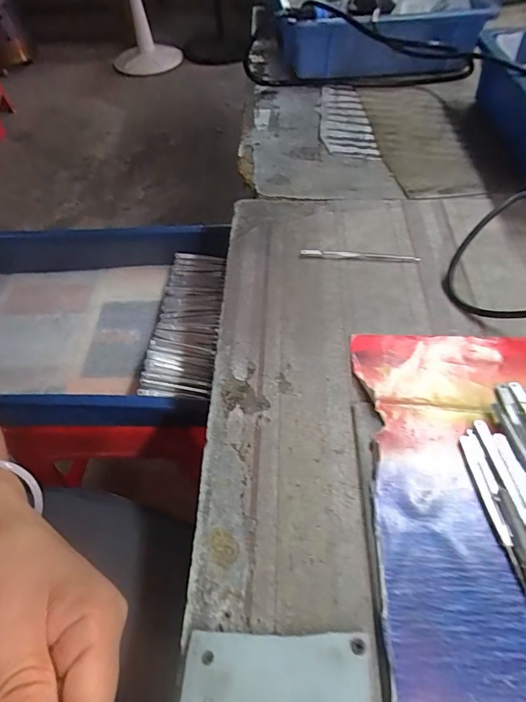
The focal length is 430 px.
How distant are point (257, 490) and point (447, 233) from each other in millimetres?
307

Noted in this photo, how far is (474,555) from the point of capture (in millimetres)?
251

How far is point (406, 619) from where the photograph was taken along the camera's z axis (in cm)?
23.1

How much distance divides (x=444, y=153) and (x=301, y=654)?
519 mm

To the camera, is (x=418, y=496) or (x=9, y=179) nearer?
(x=418, y=496)

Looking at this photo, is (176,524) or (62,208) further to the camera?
(62,208)

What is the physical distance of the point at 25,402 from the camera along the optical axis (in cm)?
43.5

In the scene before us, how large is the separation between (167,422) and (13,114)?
1.898 metres

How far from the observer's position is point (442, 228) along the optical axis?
0.419m

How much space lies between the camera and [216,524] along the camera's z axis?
265 mm

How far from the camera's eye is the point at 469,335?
0.346 m

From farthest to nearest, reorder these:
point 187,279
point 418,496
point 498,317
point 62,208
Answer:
point 62,208, point 187,279, point 498,317, point 418,496

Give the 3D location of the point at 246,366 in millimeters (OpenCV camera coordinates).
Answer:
(-13, 12, 334)

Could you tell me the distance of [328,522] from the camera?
0.266 metres

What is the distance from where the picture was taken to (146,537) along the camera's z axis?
0.394 m

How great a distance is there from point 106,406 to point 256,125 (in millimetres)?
399

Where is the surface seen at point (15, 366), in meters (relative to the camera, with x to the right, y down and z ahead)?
(-0.314, 0.019, 0.541)

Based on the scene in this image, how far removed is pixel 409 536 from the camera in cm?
25.6

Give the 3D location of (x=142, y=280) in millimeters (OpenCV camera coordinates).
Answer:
(-176, -104, 623)

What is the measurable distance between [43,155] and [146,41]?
2.206ft

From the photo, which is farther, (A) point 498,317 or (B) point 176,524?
(B) point 176,524

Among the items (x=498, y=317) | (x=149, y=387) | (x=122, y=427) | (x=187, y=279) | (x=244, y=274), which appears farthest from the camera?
(x=187, y=279)

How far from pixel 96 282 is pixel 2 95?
1711 mm
